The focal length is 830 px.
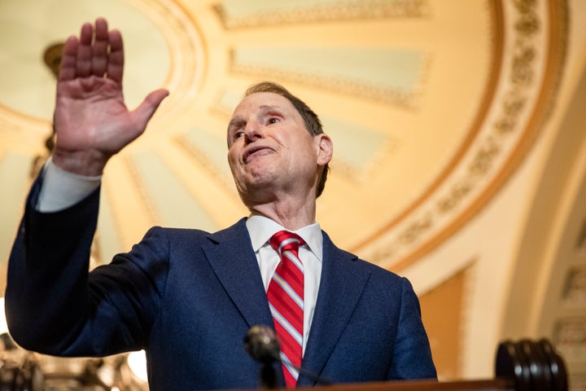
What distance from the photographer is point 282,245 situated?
1.84 meters

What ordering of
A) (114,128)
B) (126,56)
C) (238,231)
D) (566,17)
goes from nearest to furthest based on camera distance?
(114,128) < (238,231) < (566,17) < (126,56)

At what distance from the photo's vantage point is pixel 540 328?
6.56 m

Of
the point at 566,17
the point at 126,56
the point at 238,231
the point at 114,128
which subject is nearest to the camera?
the point at 114,128

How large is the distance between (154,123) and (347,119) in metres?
1.66

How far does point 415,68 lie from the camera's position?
6.31 m

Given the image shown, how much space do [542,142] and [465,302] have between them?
155 centimetres

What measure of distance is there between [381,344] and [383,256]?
5405 mm

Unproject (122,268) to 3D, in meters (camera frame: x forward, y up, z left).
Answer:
(1.66, -0.14, 0.34)

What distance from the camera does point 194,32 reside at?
6.28 m

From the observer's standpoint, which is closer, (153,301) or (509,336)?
(153,301)

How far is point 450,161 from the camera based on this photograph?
6594 mm

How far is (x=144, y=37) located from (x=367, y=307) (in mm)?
4863

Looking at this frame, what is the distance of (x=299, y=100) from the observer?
7.39 feet

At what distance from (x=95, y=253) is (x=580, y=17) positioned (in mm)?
3501

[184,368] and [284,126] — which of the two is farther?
[284,126]

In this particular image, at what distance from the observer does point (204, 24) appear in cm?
620

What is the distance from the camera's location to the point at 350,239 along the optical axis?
731cm

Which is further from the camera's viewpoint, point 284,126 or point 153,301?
point 284,126

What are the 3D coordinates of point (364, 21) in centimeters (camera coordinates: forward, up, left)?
(604, 126, -52)

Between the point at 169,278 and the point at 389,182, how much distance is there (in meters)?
5.36

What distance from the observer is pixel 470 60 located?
6.07 meters

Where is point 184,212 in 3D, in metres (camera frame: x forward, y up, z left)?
(7.68, -0.15, 1.00)
